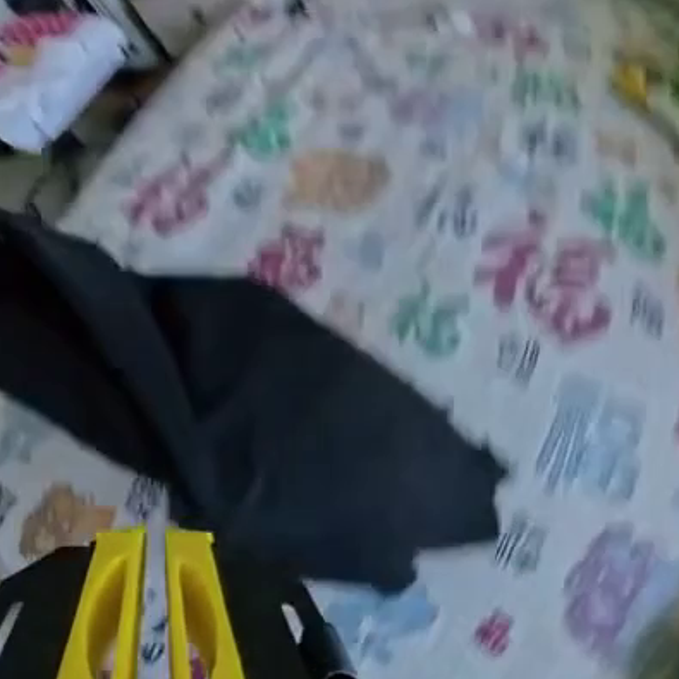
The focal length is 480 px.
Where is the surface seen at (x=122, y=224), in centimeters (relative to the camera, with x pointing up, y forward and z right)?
(23.2, 85.4, -37.0)

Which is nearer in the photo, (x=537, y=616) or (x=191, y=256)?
(x=537, y=616)

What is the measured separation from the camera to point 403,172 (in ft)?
2.634

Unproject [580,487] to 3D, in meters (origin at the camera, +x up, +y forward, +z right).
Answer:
(-0.142, 0.545, 0.290)

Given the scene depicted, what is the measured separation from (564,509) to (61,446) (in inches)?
27.61

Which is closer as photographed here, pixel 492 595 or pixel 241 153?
pixel 492 595

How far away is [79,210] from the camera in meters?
0.901

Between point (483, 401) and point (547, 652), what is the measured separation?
0.962 feet

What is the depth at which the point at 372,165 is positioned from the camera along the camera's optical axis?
2.691 feet

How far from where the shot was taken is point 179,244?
0.798 m

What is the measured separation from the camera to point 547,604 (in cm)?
48.4

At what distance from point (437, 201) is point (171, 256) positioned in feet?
1.376

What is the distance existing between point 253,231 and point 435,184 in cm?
28.8

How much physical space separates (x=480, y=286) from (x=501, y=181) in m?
0.210

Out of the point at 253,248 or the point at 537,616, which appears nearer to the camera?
the point at 537,616

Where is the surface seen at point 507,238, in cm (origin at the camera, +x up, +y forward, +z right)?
(15.4, 71.9, 24.1)

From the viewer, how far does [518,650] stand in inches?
18.18

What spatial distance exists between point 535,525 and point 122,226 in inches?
31.50

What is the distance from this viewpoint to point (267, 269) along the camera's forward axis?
0.742 metres

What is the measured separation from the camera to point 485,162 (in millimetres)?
799

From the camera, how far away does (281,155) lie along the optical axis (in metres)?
0.865
